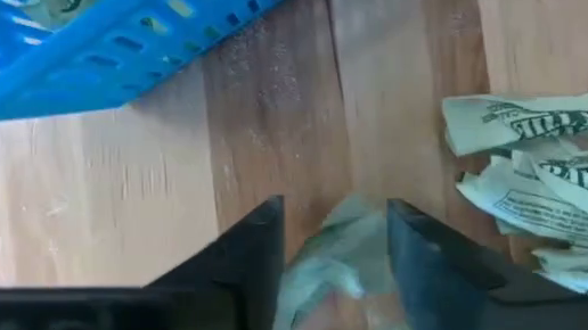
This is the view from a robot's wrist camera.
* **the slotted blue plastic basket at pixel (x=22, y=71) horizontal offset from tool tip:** left: 6.0 centimeters
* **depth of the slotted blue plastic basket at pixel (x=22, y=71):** 6.4 centimeters
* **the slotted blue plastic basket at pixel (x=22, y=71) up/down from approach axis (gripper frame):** up: 4.7 centimeters
